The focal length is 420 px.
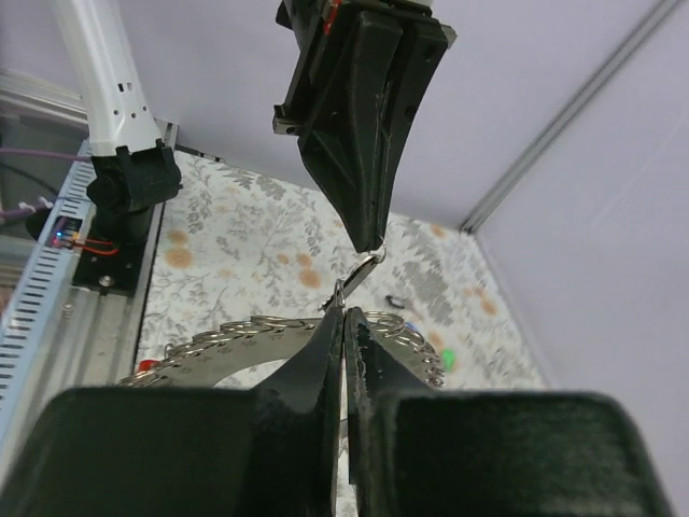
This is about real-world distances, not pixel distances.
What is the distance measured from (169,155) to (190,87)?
0.307 meters

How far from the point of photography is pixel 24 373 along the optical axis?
1.357ft

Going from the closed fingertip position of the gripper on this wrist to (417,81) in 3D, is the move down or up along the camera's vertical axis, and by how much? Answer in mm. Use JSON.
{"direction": "up", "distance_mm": 117}

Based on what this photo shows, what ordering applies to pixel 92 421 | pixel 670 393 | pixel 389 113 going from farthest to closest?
pixel 670 393 > pixel 389 113 > pixel 92 421

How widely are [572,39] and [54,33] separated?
0.884 meters

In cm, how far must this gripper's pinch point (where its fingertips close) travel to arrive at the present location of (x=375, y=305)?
57.1

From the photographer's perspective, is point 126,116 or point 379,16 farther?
point 126,116

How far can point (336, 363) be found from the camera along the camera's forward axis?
96 mm

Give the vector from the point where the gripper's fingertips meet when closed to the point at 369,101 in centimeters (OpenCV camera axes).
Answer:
(1.2, -10.4, 7.2)

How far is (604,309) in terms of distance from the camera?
75.2cm

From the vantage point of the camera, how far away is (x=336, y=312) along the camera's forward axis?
13.7 cm

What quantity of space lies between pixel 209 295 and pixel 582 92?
0.828m

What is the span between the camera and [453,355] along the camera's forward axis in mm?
723

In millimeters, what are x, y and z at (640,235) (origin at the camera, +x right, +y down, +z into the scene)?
(505, -48, 721)

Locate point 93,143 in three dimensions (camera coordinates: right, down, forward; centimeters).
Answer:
(-28.0, -13.1, 45.8)

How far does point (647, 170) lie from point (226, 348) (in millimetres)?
832

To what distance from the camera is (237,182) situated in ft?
2.499

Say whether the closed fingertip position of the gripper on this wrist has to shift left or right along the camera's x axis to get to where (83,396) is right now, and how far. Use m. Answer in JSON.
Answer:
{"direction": "left", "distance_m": 0.021}

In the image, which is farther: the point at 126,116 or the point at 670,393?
the point at 670,393

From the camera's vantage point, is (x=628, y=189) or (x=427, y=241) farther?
(x=427, y=241)

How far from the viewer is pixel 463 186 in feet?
3.327

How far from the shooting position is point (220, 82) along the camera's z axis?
741 mm

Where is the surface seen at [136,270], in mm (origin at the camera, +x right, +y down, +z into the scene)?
(-272, 10, 537)

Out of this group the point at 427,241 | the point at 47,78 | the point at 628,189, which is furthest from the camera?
the point at 427,241

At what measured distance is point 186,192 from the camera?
27.00 inches

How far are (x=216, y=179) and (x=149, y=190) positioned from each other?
10.37 inches

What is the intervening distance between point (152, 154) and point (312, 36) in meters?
0.333
